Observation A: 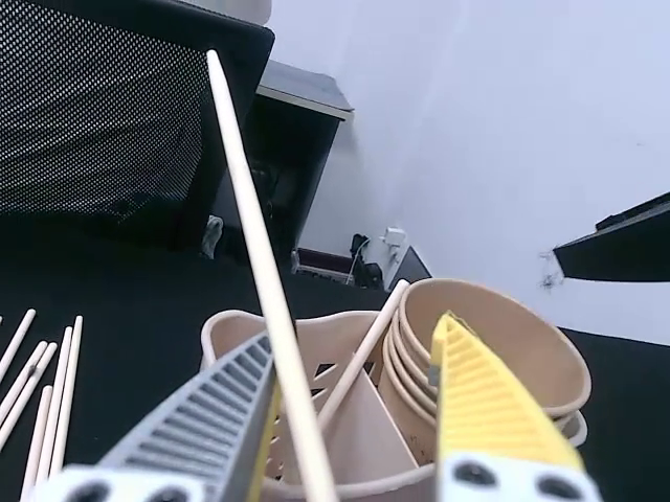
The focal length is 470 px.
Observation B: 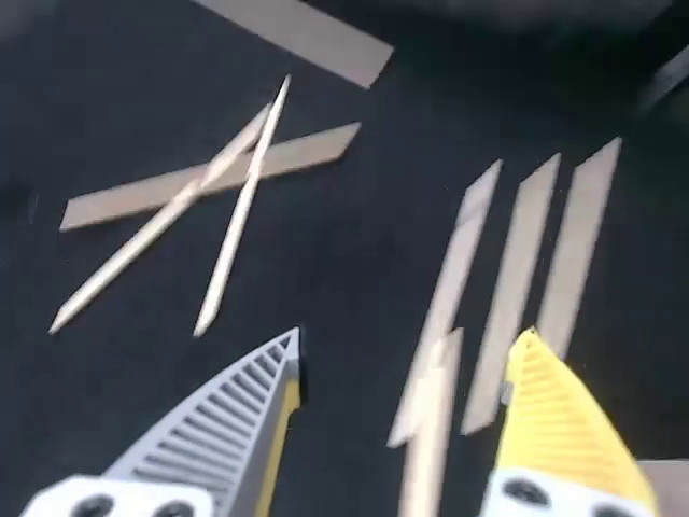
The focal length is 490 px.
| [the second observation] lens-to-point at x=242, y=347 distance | 27.9 centimeters |
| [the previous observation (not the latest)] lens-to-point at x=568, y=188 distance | 94.2 centimeters |
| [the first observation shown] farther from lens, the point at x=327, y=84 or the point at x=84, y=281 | the point at x=327, y=84 |
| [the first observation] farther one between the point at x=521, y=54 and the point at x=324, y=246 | the point at x=324, y=246 |
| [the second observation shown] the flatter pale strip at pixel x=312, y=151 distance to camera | 33.7 centimeters |
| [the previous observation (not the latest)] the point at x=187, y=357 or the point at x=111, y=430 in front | the point at x=111, y=430 |
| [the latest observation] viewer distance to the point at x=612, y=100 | 36.9 centimeters |
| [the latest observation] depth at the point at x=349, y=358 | 27.9 centimeters |
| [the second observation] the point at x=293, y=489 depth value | 25.3 centimeters |
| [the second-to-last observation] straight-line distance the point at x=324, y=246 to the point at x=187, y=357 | 131.2 centimeters |
